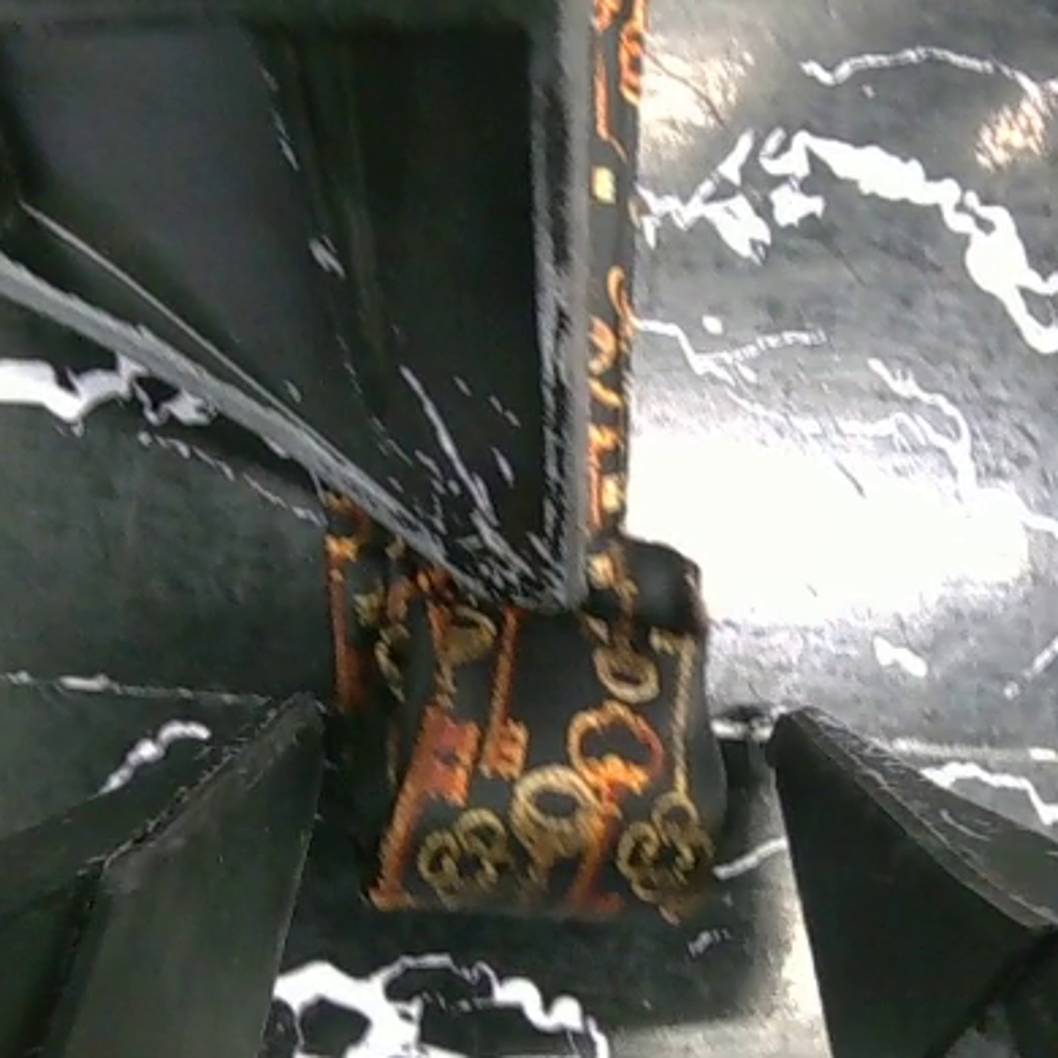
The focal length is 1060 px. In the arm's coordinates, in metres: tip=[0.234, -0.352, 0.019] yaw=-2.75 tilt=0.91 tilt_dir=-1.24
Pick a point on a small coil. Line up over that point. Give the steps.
Small coil: at (541, 779)
Where the gripper would land: (543, 733)
Error right in the image ≈ -0.002 m
Error up in the image ≈ -0.004 m
Image right, in the arm's axes = (cos(yaw), sin(yaw)) = (cos(-2.75), sin(-2.75)) = (-0.924, -0.382)
Image up, in the arm's axes = (-sin(yaw), cos(yaw)) = (0.382, -0.924)
Move = error right × image right + error up × image up = -0.002 × (-0.924, -0.382) + (-0.004) × (0.382, -0.924) = (0.000, 0.004) m
Goal = tip + move = (0.234, -0.352) + (0.000, 0.004) = (0.234, -0.348) m
Length of the move = √(0.000² + 0.004²) = 0.004 m
Lined up to begin with (within 0.02 m)? 0.004 < 0.02, so yes
